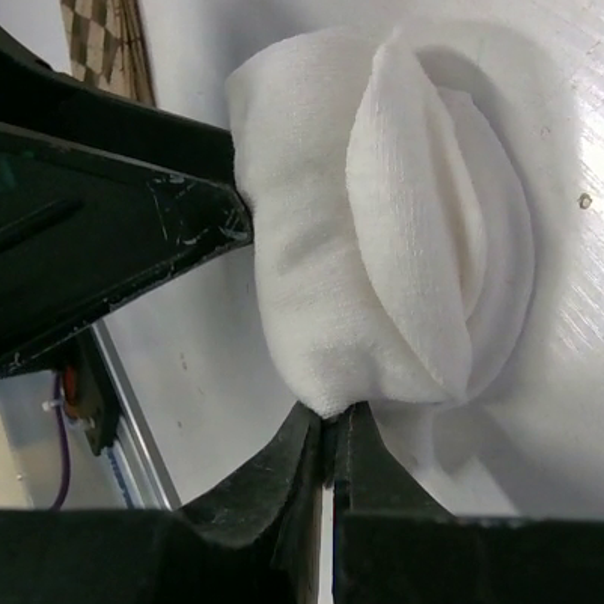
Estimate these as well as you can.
A ruler laid along the plain white fabric sock would read about 10 centimeters.
The plain white fabric sock has a width of 6 centimeters.
